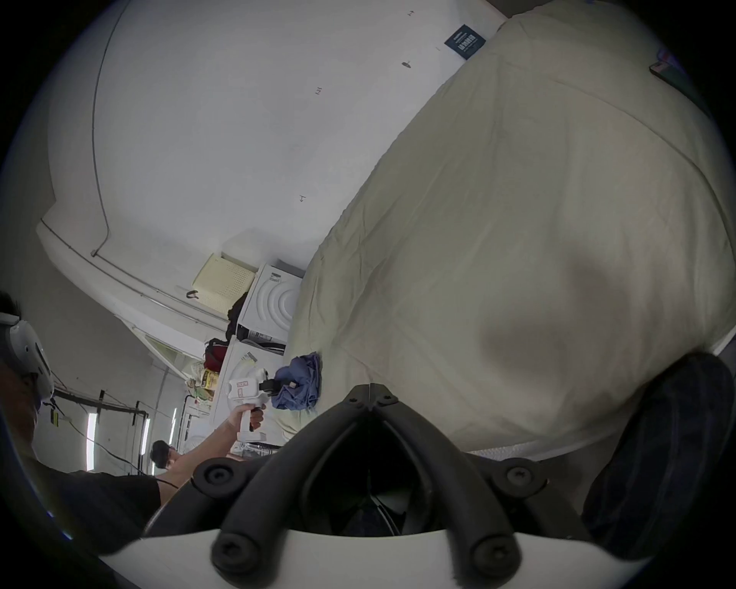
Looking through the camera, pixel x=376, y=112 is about 828 mm away.
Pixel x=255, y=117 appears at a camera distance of 817 mm.
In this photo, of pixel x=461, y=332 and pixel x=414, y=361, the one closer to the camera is pixel x=461, y=332.
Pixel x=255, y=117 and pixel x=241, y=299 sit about 1214 mm from each other.
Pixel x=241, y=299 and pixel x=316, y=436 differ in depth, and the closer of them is pixel x=316, y=436.
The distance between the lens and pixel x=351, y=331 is 475 mm.
